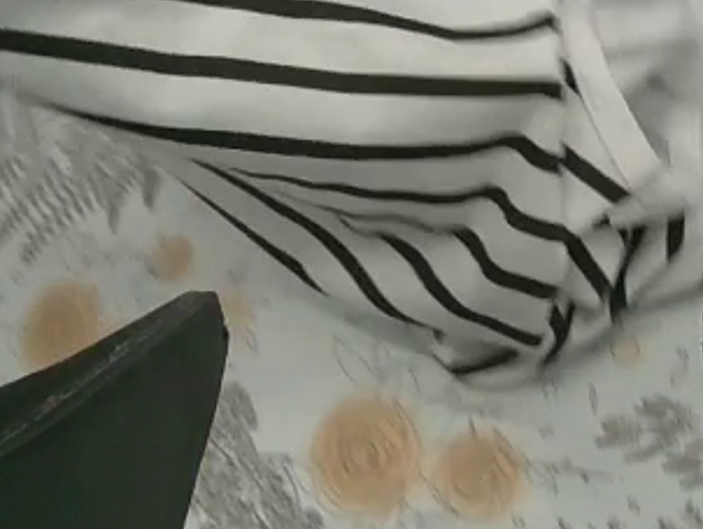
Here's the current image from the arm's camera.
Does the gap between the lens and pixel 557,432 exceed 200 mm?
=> yes
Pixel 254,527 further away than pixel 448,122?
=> yes
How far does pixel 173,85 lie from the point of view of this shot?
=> approximately 207 mm
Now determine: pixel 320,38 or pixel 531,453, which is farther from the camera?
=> pixel 531,453
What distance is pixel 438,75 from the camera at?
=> approximately 211 mm
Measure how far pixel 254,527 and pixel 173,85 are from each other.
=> approximately 186 mm
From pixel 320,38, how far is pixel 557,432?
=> approximately 159 mm
